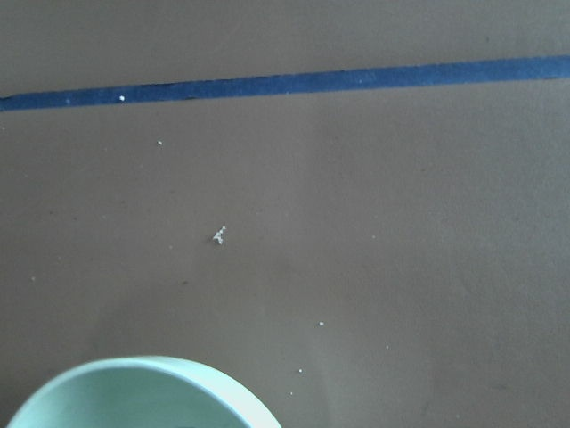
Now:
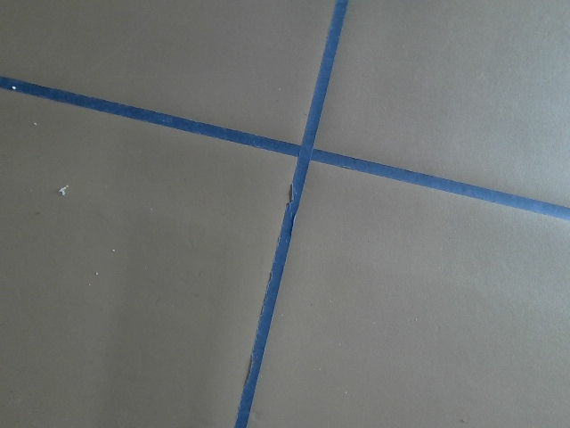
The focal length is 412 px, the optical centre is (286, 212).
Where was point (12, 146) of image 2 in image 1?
[132, 186]
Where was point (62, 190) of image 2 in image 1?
[218, 236]
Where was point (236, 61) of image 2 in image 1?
out of view
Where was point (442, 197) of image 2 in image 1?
out of view
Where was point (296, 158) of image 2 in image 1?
out of view
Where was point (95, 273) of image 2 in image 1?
[297, 370]
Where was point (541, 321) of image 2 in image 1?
out of view
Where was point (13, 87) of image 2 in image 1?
[121, 98]
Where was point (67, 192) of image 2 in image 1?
[225, 237]
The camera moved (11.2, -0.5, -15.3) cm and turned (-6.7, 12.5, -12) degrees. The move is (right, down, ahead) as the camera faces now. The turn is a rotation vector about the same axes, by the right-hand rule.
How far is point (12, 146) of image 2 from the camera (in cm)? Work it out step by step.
Same point in image 1: (132, 186)
Lens distortion: small
Without the rotation = (132, 186) rotated by (6.7, -12.5, 12) degrees = (30, 85)
Parallax in y = 85 - 146 = -61 px
Pixels from centre = 85 - 212 = -127 px
Depth = (focal length * move down - pixels from centre * move ahead) / parallax = (412 * (-0.5) - (-127) * (-15.3)) / (-61) = (-206 - 1943.1) / (-61) = -2149.1 / (-61) = 35.2 cm
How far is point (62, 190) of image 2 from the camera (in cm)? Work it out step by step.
Same point in image 1: (218, 236)
Lens distortion: small
Without the rotation = (218, 236) rotated by (6.7, -12.5, 12) degrees = (122, 162)
Parallax in x = 122 - 62 = 60 px
Pixels from centre = 122 - 286 = -164 px
Depth = (focal length * move right - pixels from centre * move ahead) / parallax = (412 * 11.2 - (-164) * (-15.3)) / 60 = (4614.4 - 2509.2) / 60 = 2105.2 / 60 = 35.1 cm
